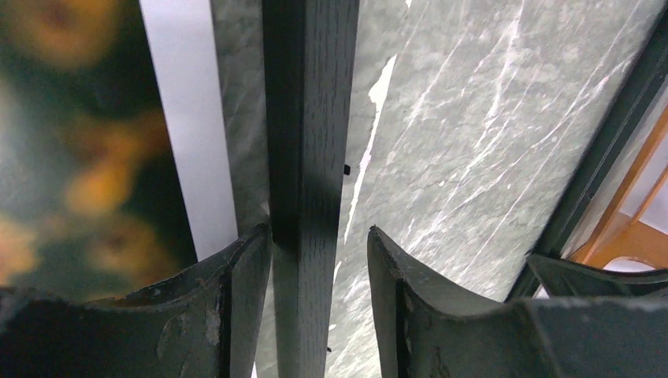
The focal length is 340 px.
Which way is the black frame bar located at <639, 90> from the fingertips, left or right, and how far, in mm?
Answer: 270 right
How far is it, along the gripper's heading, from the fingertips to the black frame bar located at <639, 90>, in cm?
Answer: 17.3
